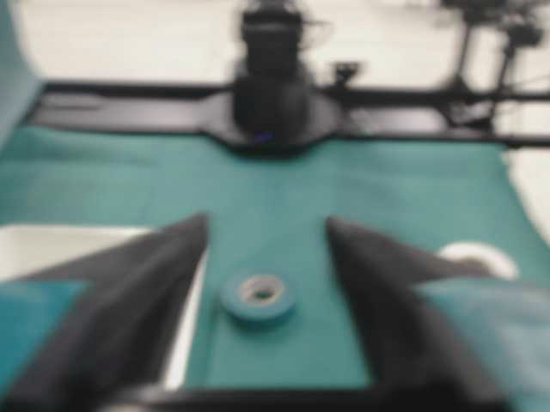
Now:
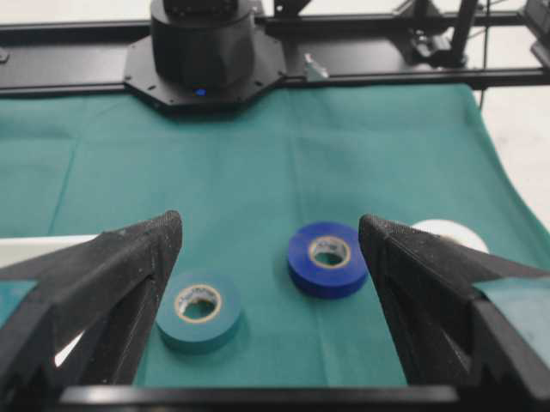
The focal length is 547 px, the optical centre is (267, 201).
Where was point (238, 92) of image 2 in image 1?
[296, 138]
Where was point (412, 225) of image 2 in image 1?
[444, 249]
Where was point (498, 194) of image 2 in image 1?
[522, 231]
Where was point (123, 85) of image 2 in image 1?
[199, 129]
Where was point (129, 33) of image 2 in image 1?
[204, 90]
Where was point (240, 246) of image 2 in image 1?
[294, 255]
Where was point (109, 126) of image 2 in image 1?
[186, 159]
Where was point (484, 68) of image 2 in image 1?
[515, 133]
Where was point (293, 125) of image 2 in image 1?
[342, 168]
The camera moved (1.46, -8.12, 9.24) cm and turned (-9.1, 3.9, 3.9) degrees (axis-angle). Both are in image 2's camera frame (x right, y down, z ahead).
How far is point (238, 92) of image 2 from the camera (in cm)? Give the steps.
Same point in image 1: (296, 138)
Lens distortion: small
Without the rotation = (296, 138) rotated by (9.1, -3.9, -3.9) degrees = (252, 47)
Shift in y = 47 − 92 = -45 px
Pixels from centre = 47 − 201 = -154 px
Depth = (focal length × move down − pixels from centre × move ahead) / shift = (547 × (-8.12) − (-154) × 9.24) / (-45) = (-4441.64 − (-1422.96)) / (-45) = -3018.68 / (-45) = 67.1 cm
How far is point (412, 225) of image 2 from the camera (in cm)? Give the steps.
Same point in image 1: (444, 249)
Lens distortion: small
Without the rotation = (444, 249) rotated by (9.1, -3.9, -3.9) degrees = (404, 151)
Shift in y = 151 − 225 = -74 px
Pixels from centre = 151 − 201 = -50 px
Depth = (focal length × move down − pixels from centre × move ahead) / shift = (547 × (-8.12) − (-50) × 9.24) / (-74) = (-4441.64 − (-462)) / (-74) = -3979.64 / (-74) = 53.8 cm
